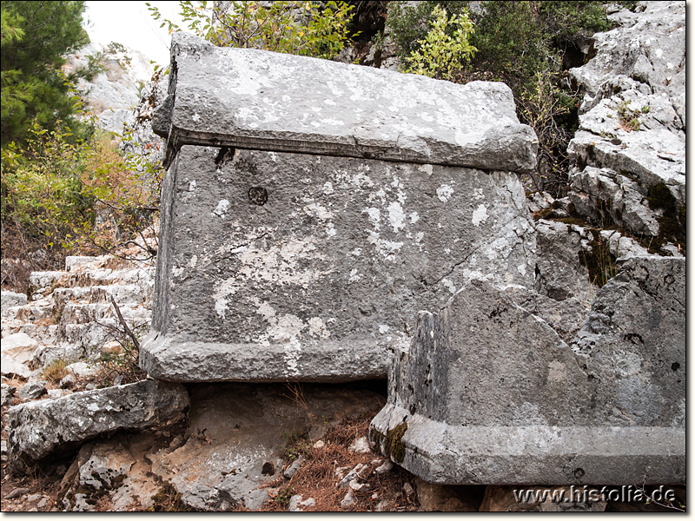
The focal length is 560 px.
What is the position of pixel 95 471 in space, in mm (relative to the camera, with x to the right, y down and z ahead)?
(-1303, 1092, 2910)

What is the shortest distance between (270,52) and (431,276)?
1570 millimetres

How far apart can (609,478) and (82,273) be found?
6809 mm

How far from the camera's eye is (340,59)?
9.41 meters

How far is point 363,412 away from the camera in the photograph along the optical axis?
3.05m

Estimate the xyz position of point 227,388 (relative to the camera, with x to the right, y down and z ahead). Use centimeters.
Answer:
(-68, 72, 317)

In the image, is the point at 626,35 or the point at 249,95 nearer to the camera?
the point at 249,95

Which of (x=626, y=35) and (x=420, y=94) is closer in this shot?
(x=420, y=94)

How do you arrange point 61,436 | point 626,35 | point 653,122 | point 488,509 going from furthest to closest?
point 626,35, point 653,122, point 61,436, point 488,509

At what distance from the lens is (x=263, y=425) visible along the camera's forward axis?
3.02 metres

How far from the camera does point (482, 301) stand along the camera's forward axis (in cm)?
209

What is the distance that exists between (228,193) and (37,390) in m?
2.92

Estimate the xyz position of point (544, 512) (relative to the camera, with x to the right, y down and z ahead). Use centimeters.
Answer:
(70, 90, 201)

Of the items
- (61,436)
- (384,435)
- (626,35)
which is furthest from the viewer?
(626,35)

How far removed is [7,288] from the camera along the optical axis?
8.62 metres

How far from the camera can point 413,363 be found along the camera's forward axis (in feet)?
8.07

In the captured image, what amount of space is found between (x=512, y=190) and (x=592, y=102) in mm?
3902

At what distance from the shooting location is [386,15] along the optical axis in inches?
375

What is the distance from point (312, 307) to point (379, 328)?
38cm

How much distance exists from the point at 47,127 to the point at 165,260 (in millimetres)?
9889

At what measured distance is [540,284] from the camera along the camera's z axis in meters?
3.97

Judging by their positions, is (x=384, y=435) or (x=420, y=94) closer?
(x=384, y=435)

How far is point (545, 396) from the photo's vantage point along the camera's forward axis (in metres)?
2.12
